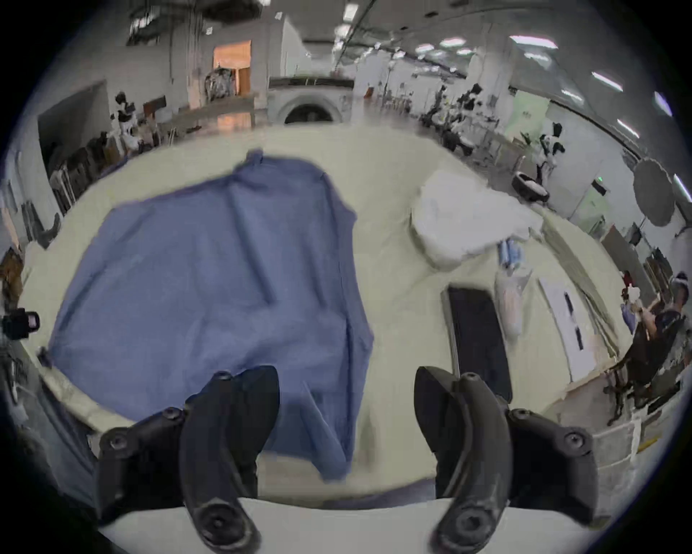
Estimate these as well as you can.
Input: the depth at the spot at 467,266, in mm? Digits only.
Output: 285
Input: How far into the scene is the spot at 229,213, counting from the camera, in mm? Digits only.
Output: 312
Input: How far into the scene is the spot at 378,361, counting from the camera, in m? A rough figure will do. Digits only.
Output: 0.19
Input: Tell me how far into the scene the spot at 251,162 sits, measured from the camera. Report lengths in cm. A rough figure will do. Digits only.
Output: 36
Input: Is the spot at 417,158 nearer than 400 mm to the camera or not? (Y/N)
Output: N
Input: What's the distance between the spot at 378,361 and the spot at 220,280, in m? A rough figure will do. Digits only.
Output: 0.22
